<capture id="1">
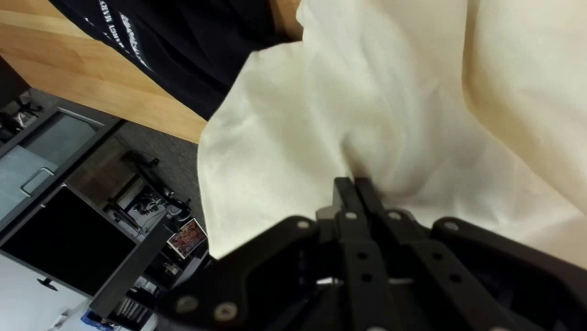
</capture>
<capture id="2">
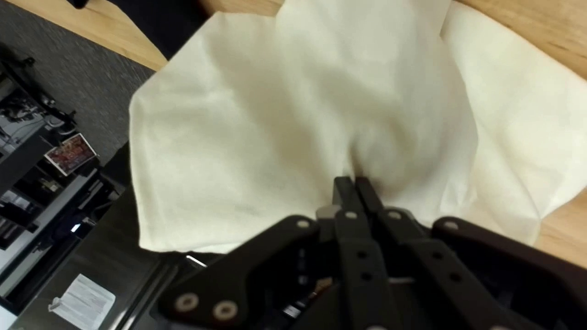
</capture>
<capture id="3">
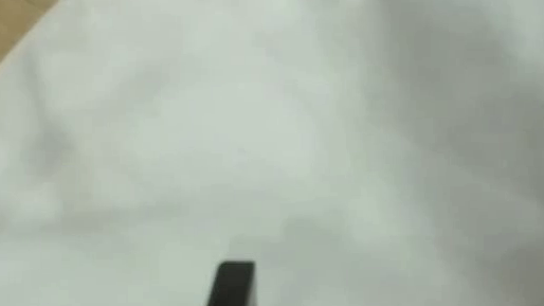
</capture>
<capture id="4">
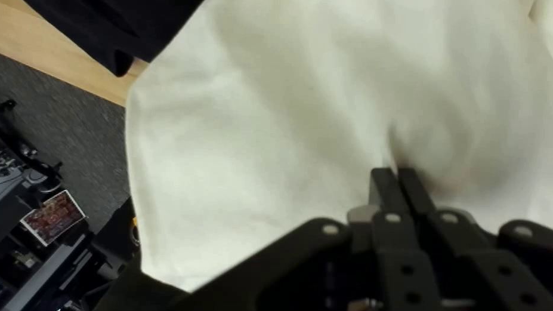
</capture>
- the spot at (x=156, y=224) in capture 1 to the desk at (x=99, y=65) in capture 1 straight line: 501 centimeters
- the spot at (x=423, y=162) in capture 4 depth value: 16 centimeters
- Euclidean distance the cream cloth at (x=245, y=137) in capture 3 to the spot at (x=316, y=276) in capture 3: 4 centimeters
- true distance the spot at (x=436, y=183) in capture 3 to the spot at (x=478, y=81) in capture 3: 3 centimeters
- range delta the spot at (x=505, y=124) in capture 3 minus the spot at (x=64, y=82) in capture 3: -4 centimeters
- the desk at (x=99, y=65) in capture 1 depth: 50 centimeters
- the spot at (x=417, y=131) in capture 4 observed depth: 16 centimeters
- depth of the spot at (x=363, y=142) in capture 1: 17 centimeters
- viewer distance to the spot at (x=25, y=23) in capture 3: 23 centimeters
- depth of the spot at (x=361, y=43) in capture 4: 18 centimeters
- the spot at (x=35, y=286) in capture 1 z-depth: 375 centimeters
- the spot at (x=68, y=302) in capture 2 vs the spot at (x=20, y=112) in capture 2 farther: the spot at (x=20, y=112) in capture 2
